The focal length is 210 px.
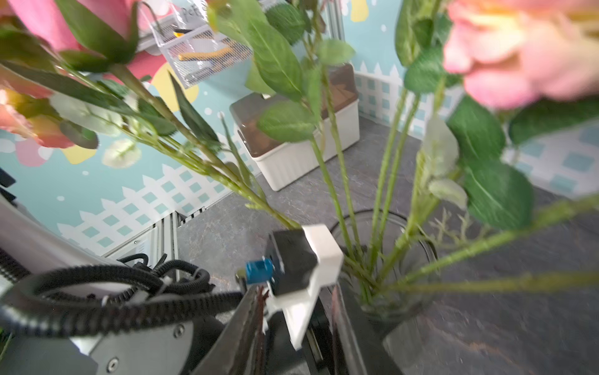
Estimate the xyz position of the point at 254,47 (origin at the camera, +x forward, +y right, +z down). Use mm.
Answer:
(142, -28, -85)

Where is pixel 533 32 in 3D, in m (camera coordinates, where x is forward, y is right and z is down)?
(0.066, 0.076, -0.044)

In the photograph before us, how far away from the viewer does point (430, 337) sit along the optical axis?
30.2cm

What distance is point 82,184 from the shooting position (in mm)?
556

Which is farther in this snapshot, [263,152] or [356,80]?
[356,80]

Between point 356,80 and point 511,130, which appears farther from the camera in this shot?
point 356,80

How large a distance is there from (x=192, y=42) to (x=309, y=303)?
1.558 ft

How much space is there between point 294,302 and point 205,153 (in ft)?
0.376

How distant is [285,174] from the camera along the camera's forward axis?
591 millimetres

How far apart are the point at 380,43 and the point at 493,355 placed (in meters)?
0.662

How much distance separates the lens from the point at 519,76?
0.071 meters

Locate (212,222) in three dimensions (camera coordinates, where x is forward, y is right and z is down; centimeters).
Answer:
(61.6, -24.2, 11.1)

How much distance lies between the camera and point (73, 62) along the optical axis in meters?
0.097

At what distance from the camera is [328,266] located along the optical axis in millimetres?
138

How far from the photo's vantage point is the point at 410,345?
0.303 metres

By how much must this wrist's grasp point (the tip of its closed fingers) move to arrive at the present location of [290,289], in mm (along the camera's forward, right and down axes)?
(41, -4, 14)

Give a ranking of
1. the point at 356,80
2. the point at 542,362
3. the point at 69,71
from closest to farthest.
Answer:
the point at 69,71, the point at 542,362, the point at 356,80

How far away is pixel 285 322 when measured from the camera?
161 millimetres

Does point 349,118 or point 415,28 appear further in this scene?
point 349,118

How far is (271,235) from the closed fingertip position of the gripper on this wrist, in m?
0.051

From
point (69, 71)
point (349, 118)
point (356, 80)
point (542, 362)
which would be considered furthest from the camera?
point (356, 80)

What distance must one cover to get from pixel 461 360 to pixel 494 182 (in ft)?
0.999

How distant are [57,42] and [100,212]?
706mm

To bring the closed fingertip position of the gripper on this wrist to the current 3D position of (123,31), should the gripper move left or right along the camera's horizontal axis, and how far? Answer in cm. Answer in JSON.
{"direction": "left", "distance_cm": 8.6}

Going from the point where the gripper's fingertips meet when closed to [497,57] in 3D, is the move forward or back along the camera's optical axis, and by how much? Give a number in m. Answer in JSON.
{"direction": "back", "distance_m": 0.021}

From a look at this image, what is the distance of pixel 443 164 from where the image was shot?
12.5 cm

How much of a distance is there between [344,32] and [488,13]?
0.736m
